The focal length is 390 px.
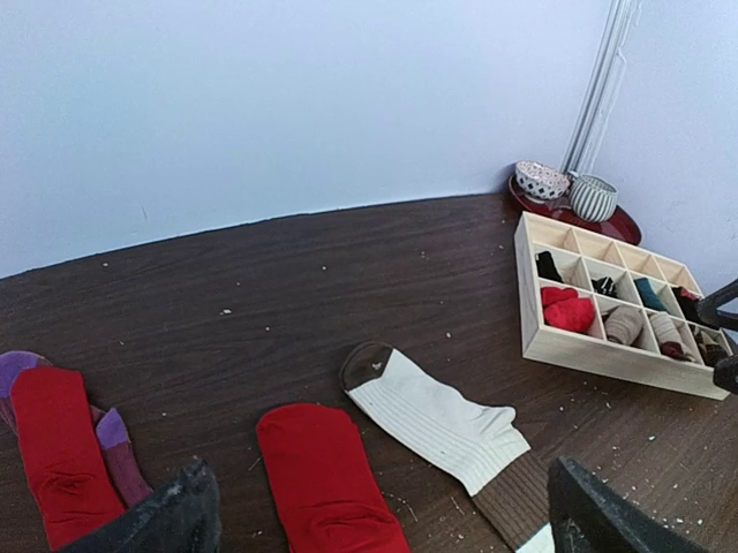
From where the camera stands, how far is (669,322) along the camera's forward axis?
1.346ft

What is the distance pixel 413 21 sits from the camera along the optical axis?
47.0 cm

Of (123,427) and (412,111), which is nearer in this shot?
(123,427)

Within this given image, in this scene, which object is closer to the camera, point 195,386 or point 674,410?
point 195,386

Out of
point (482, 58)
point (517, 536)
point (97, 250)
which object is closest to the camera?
point (517, 536)

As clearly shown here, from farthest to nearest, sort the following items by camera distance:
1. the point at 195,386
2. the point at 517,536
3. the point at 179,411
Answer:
1. the point at 195,386
2. the point at 179,411
3. the point at 517,536

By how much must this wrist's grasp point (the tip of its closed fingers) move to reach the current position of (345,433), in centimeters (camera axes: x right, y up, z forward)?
(-3.0, -7.2, 21.9)

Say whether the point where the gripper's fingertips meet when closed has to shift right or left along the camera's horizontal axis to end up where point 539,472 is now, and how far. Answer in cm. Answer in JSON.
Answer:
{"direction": "right", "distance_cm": 14.6}

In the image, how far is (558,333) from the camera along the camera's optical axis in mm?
384

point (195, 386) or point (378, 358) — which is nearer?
point (195, 386)

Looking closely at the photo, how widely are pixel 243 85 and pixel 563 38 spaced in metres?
0.600

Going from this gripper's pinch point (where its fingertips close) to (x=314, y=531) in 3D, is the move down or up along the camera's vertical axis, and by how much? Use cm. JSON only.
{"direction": "down", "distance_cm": 12.5}

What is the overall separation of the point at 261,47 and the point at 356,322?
0.363 meters

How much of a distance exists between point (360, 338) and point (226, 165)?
1.003ft

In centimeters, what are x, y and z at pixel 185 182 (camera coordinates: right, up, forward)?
(-26.8, 14.4, 47.7)

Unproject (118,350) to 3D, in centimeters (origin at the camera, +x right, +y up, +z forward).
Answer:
(-28.1, -6.8, 34.9)

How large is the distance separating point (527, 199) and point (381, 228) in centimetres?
33.8

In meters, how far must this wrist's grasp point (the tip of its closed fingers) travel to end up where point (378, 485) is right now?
0.228

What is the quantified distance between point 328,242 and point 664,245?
694 mm

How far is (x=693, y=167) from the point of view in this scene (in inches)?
22.29

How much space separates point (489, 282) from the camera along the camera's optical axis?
0.514m

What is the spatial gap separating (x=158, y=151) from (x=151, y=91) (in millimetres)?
82

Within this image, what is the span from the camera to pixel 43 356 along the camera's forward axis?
12.57 inches

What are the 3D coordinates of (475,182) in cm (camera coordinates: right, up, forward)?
(18.9, 20.6, 73.1)

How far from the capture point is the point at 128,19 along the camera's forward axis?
0.308m

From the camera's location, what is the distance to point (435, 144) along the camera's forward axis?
24.85 inches

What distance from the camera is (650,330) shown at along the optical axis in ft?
1.332
